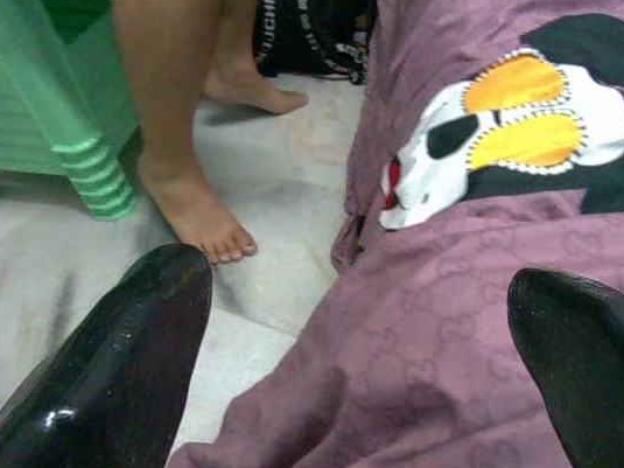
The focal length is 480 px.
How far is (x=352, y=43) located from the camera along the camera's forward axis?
3.665ft

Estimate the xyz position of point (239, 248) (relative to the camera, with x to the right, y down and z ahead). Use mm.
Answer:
(-122, 25, 801)

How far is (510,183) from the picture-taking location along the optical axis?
248mm

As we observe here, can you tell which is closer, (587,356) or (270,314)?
(587,356)

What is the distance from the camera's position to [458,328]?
0.185m

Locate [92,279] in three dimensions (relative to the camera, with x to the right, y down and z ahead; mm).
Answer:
(-370, 78, 807)

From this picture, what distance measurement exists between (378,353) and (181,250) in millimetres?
135

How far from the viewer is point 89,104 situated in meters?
0.781

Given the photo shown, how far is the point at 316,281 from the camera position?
0.765 m

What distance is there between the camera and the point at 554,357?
0.270ft

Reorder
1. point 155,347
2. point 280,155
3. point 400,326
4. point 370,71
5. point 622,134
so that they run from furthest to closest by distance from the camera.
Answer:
point 370,71
point 280,155
point 622,134
point 400,326
point 155,347

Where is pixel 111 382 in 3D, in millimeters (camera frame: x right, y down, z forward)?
(-26, 19, 60)

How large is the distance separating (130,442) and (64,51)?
78.7 centimetres

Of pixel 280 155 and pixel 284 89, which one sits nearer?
pixel 280 155

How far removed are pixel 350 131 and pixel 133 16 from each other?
53.1 centimetres

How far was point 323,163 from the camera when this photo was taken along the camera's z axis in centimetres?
93.9

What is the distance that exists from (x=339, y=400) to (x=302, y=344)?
0.084 m

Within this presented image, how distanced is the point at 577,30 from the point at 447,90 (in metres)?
0.111

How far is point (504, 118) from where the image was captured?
30.5 cm

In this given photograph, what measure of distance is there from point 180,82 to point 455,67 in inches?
15.18

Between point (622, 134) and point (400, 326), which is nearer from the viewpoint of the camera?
point (400, 326)

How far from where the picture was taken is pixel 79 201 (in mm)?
930

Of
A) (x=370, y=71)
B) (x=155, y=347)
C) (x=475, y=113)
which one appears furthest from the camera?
(x=370, y=71)
